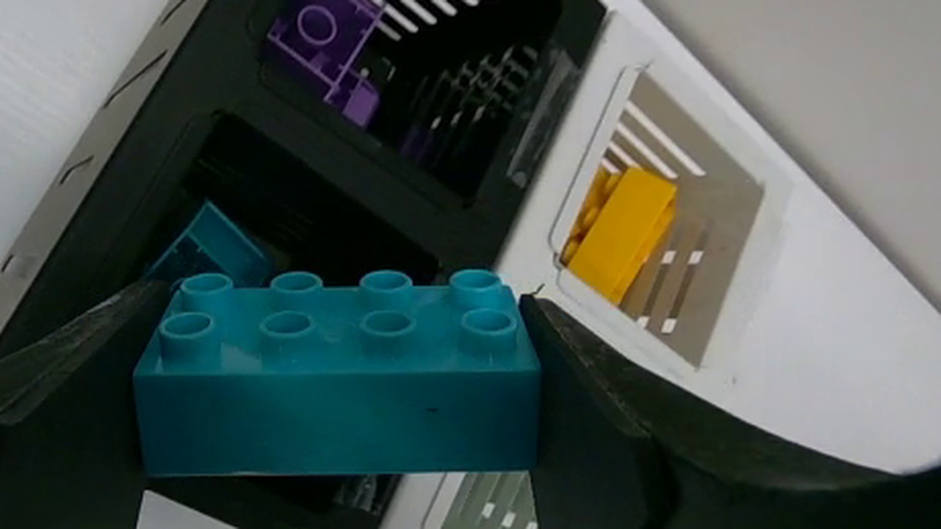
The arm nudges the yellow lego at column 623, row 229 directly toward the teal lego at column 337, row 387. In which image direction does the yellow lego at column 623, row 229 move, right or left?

left

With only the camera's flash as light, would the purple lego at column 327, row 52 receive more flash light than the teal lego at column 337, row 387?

no

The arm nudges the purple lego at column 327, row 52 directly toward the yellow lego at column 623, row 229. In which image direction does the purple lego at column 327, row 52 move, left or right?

right

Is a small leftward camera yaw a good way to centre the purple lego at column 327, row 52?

yes

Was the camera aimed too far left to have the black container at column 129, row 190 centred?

no

